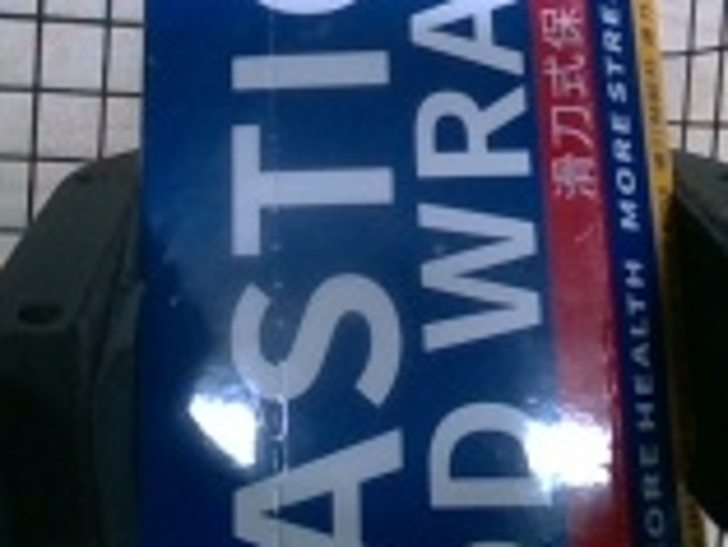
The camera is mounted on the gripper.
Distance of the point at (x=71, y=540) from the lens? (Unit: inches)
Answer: The depth is 2.8 inches.
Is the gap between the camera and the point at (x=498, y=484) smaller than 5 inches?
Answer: yes
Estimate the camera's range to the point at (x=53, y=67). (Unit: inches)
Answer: About 7.1 inches from the camera.
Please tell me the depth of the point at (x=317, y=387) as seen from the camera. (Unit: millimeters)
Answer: Estimated at 71 millimeters.
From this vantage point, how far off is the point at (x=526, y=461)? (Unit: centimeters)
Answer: 7.2 centimeters, roughly.
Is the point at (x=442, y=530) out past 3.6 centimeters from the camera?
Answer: yes
